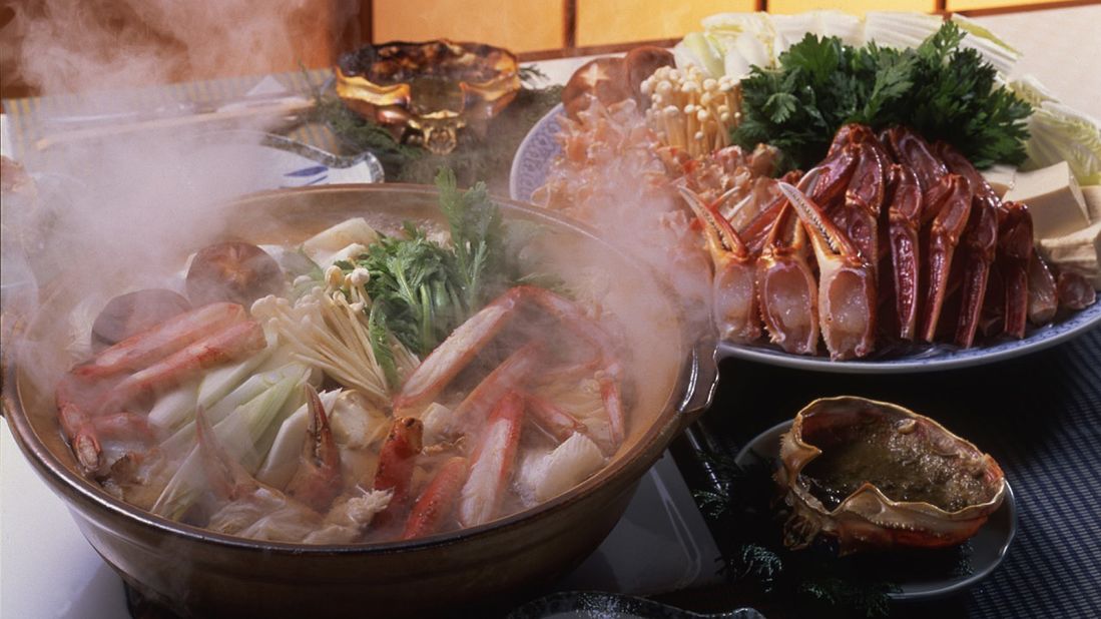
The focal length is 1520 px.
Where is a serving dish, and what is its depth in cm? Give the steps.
Pixel: (889, 568)
Opposite edges: (734, 456), (992, 571)
Span in the image = √((992 − 734)² + (571 − 456)²) = 282 px
Real span ≈ 15.0 cm
Distance from the camera = focal length × real span / span in the image = 1520 × 15.0 / 282 = 80.9 cm
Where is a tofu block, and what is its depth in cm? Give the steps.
Pixel: (1052, 200)
Opposite edges: (1024, 172), (1079, 229)
Span in the image = √((1079 − 1024)² + (229 − 172)²) = 79 px
Real span ≈ 5.3 cm
Distance from the camera = focal length × real span / span in the image = 1520 × 5.3 / 79 = 102.0 cm
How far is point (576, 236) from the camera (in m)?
0.90
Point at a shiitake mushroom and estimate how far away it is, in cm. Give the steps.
Pixel: (135, 314)
Opposite edges: (91, 332), (182, 295)
Span in the image = √((182 − 91)² + (332 − 295)²) = 98 px
Real span ≈ 5.3 cm
Distance from the camera = focal length × real span / span in the image = 1520 × 5.3 / 98 = 82.2 cm
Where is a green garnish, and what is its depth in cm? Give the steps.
Pixel: (883, 99)
Opposite edges: (742, 95), (1031, 108)
Span in the image = √((1031 − 742)² + (108 − 95)²) = 289 px
Real span ≈ 20.9 cm
Distance from the camera = focal length × real span / span in the image = 1520 × 20.9 / 289 = 109.9 cm
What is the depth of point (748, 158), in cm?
108.7
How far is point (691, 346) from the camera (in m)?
0.80
